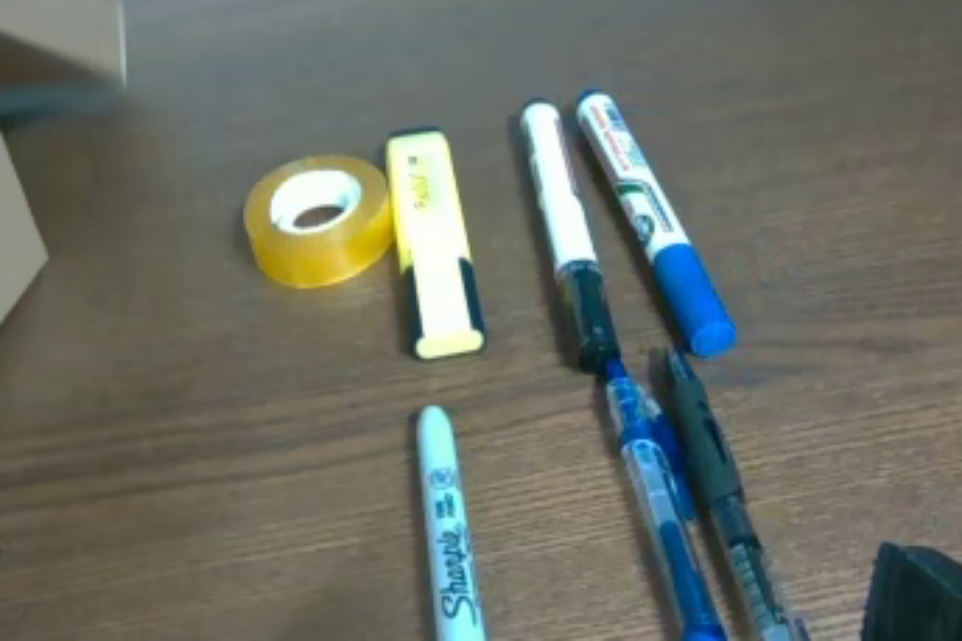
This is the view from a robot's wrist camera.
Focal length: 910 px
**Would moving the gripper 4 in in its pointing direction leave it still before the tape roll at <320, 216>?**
yes

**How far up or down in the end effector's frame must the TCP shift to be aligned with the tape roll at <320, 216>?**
down by 2.3 in

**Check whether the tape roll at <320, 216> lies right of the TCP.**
no

